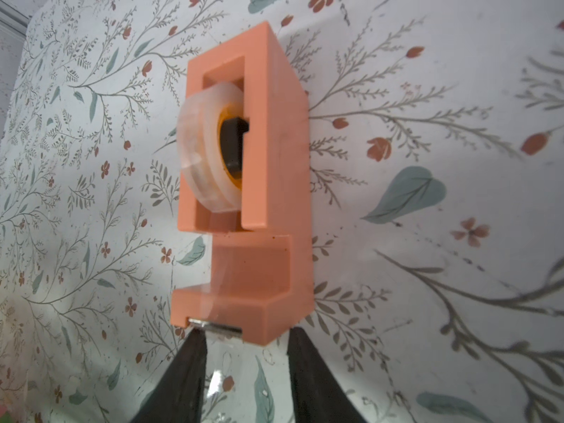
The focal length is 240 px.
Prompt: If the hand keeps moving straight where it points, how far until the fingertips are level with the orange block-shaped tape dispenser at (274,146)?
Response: 1.1 in ahead.

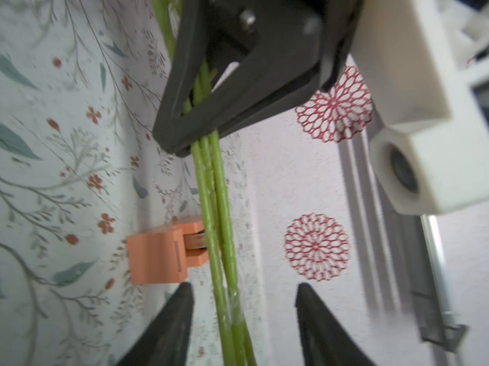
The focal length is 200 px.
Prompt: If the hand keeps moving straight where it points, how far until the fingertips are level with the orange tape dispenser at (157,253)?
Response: 3.0 in ahead.

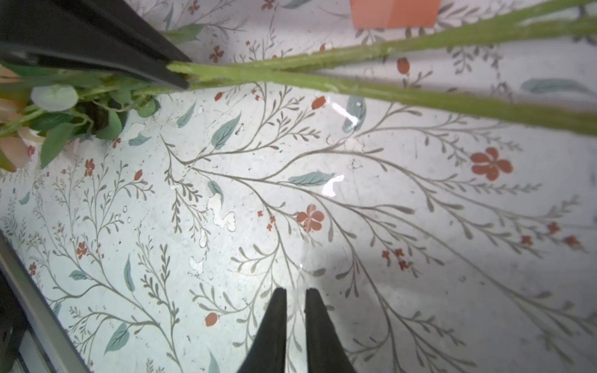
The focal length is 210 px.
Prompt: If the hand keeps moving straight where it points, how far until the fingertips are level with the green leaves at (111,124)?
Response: 5.2 in ahead.

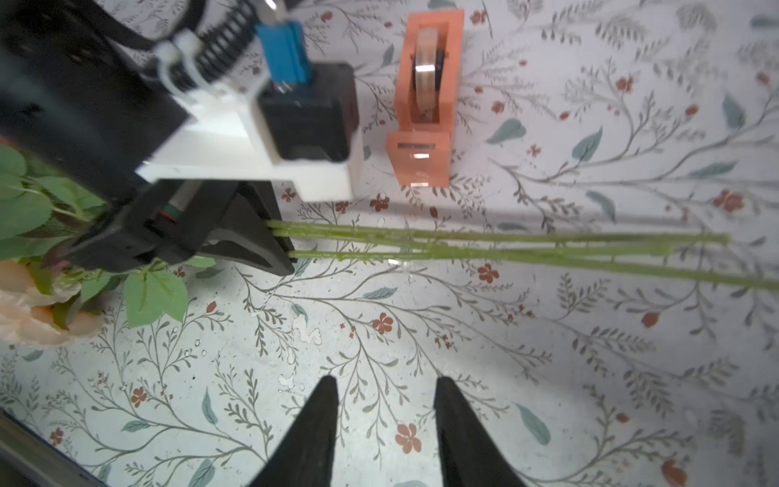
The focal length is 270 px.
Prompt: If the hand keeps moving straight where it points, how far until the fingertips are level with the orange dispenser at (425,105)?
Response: 6.5 in ahead.

